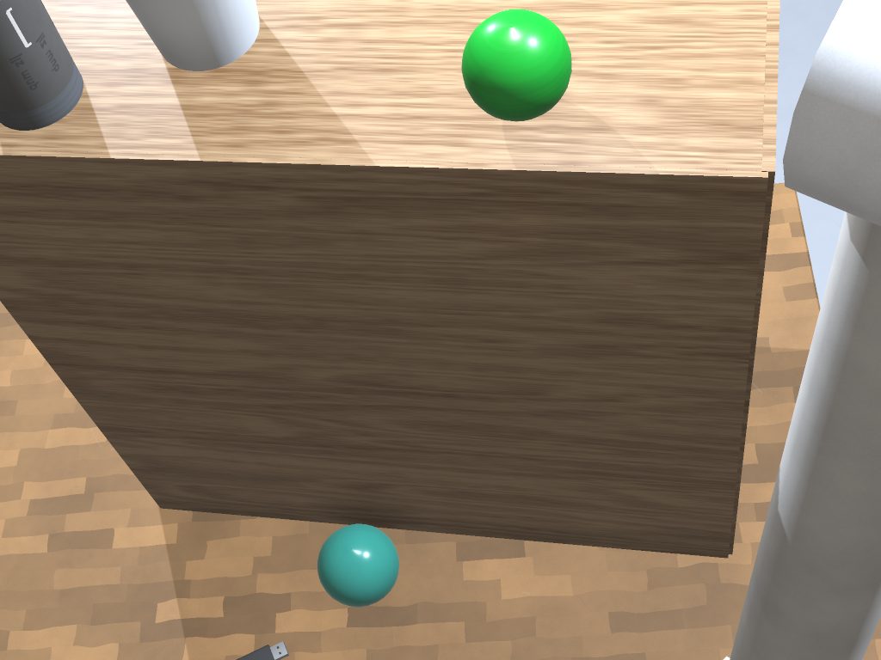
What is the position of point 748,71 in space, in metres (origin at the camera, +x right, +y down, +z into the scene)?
(0.162, -0.136, 0.680)

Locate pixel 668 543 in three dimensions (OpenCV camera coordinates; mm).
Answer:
(183, 172, 1040)

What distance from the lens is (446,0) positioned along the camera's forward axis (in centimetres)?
74.1

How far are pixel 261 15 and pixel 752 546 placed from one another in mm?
585

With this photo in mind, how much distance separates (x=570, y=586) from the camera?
1.053 meters

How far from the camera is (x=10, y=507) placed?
1.169m

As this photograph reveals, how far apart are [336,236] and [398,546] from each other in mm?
423

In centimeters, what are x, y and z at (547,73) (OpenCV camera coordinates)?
(5.3, -12.8, 64.4)

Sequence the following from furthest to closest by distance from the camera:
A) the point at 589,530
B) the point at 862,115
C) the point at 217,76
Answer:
the point at 589,530, the point at 217,76, the point at 862,115

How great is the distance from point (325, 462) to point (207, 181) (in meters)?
0.349

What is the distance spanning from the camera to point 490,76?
2.114 feet

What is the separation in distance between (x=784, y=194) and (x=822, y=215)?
1168mm

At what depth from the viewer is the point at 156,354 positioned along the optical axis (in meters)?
0.900

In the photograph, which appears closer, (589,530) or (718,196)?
(718,196)

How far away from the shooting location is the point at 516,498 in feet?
3.315

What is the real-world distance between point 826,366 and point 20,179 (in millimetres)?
469

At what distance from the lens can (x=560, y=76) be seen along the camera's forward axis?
650 millimetres

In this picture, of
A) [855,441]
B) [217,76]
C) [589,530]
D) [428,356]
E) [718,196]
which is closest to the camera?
[855,441]

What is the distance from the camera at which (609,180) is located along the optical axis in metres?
0.662

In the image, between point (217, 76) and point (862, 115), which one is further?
point (217, 76)

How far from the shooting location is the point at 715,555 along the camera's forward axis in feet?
3.430

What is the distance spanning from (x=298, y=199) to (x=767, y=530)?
0.305 m

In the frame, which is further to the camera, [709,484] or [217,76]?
[709,484]
